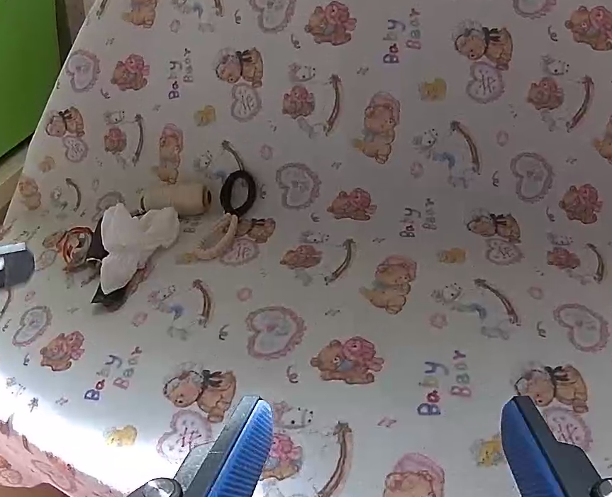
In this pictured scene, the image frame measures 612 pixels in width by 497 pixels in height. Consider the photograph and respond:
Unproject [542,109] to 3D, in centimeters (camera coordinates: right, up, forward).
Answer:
(15.3, 9.7, 25.0)

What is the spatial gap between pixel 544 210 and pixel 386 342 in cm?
16.4

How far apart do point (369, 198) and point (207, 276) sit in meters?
0.124

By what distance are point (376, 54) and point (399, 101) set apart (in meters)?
0.035

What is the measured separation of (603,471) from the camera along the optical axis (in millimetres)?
133

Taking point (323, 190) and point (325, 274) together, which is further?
point (323, 190)

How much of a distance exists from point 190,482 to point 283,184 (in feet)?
0.848

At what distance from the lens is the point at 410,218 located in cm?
29.2

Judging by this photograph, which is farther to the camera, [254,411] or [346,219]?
[346,219]

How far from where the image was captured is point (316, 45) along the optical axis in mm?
271

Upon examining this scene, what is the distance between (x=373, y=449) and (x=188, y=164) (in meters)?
0.257

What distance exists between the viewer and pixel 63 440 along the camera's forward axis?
0.585ft

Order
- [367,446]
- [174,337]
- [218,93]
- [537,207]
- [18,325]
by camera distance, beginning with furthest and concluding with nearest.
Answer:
[218,93], [537,207], [18,325], [174,337], [367,446]

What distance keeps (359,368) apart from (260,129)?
0.192 metres

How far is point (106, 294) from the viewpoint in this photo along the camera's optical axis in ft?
0.834

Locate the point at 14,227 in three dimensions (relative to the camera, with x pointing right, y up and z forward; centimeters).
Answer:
(-28.5, 2.7, 35.3)

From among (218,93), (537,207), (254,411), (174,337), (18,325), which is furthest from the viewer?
(218,93)

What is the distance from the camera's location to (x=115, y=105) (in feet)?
1.079

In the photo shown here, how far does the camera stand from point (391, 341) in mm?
209

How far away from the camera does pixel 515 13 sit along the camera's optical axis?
222 millimetres

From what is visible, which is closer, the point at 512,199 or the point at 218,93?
the point at 512,199

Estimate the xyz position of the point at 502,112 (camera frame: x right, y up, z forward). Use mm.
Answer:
(127, 94, 261)

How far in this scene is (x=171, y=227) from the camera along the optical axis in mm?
295
